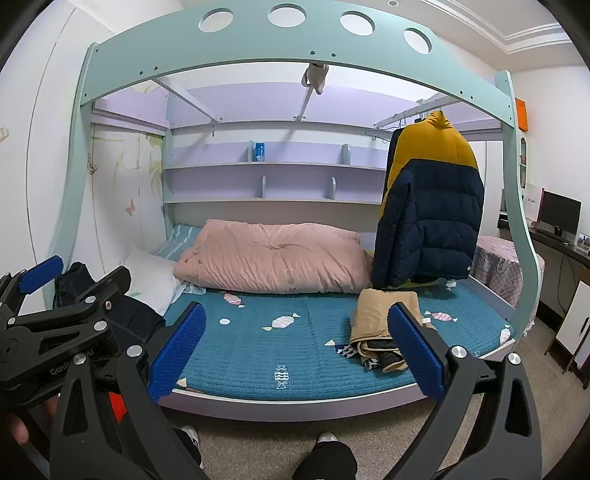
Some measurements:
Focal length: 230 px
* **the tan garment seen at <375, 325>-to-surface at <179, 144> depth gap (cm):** 72.7
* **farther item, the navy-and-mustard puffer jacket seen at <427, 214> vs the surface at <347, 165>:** surface at <347, 165>
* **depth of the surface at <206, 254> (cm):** 104.4
